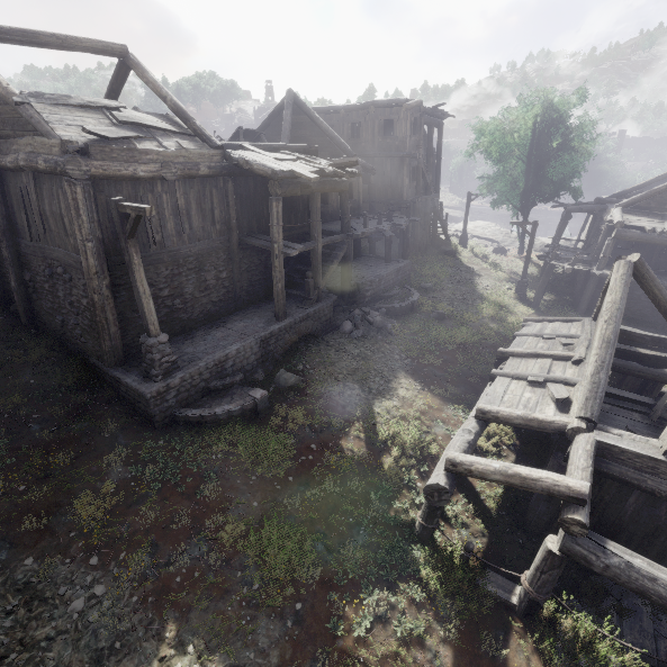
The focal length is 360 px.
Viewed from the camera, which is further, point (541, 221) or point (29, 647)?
point (541, 221)

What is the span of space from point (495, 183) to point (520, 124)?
458 cm

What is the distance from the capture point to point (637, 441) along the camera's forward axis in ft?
24.5

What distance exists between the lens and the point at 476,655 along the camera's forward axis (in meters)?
6.50

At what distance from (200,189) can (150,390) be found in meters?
6.88

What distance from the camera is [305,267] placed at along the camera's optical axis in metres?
16.3

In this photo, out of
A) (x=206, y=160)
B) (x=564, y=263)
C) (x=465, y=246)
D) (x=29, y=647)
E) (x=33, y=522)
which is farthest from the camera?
(x=465, y=246)

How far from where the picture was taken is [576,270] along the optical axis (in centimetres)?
2586

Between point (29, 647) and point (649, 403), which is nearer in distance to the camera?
point (29, 647)

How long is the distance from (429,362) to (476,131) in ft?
74.3

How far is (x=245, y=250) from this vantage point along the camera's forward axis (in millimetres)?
14475

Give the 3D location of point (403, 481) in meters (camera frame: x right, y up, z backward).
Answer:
(1.91, -4.04, -9.81)

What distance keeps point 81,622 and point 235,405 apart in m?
5.28

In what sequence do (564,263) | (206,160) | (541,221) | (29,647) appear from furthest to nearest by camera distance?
(541,221)
(564,263)
(206,160)
(29,647)

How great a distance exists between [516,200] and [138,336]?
104 ft

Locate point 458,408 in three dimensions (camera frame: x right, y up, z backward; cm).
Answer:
(451, -271, -1289)

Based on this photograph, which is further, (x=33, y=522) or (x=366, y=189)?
(x=366, y=189)

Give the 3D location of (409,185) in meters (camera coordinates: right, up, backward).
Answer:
(5.10, 9.88, -23.70)

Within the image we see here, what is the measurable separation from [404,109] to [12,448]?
23899mm

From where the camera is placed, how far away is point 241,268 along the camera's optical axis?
14486mm

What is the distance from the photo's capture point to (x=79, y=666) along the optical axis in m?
5.91

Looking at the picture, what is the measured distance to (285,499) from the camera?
28.6 feet

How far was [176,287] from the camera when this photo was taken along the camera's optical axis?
12.3m
